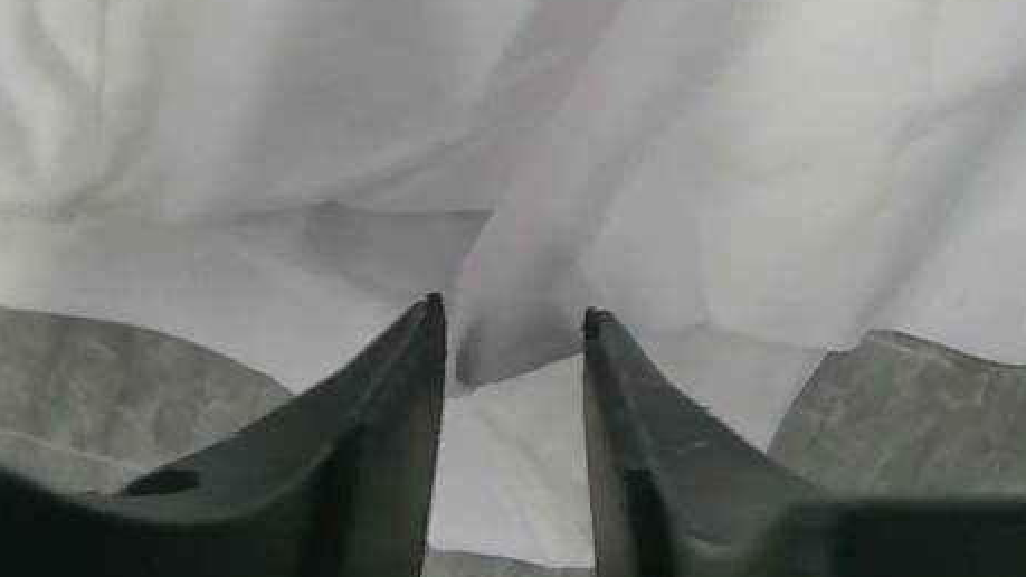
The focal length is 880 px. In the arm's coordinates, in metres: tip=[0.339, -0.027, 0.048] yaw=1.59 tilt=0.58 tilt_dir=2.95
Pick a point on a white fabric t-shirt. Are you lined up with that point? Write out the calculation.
White fabric t-shirt: pixel (767, 21)
Spot straight below the gripper: (505, 284)
Offset right in the picture ≈ 0.050 m
Offset up in the picture ≈ 0.048 m
Picture right, in the arm's axes = (cos(yaw), sin(yaw)) = (cos(1.59), sin(1.59)) = (-0.019, 1.000)
Picture up, in the arm's axes = (-sin(yaw), cos(yaw)) = (-1.000, -0.019)
Move = offset right × picture right + offset up × picture up = 0.050 × (-0.019, 1.000) + 0.048 × (-1.000, -0.019) = (-0.049, 0.049) m
New position = tip + move = (0.339, -0.027) + (-0.049, 0.049) = (0.290, 0.022) m
Distance to move = √((-0.049)² + 0.049²) = 0.069 m
Lined up (within 0.02 m)? 0.069 ≥ 0.02, so no
